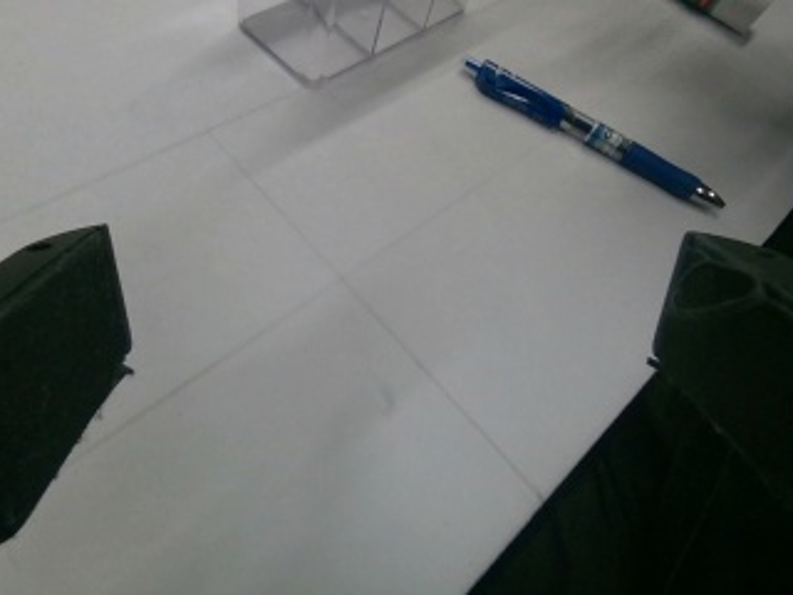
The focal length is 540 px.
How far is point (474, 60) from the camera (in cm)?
28.6
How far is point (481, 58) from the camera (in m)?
0.298
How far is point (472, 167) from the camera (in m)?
0.255
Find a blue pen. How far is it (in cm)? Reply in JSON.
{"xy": [499, 83], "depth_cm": 27.8}
